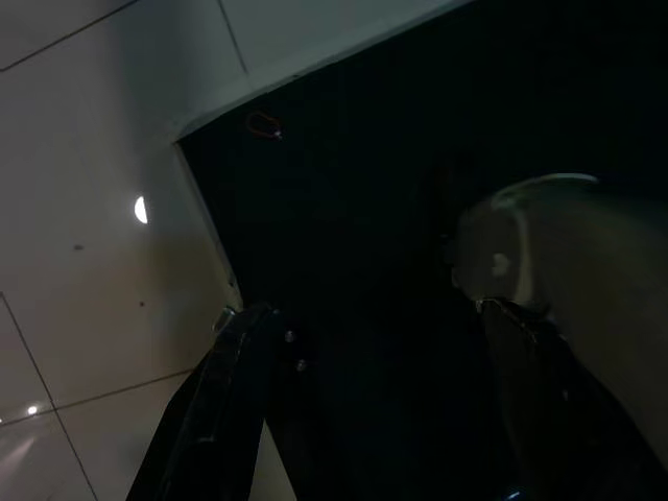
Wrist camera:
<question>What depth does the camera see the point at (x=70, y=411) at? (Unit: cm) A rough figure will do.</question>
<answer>About 71 cm.</answer>
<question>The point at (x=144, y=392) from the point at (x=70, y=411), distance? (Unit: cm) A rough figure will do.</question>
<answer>About 13 cm.</answer>
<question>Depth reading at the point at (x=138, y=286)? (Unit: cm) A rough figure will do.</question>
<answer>About 67 cm.</answer>
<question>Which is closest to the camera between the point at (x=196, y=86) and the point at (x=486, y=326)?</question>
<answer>The point at (x=486, y=326).</answer>
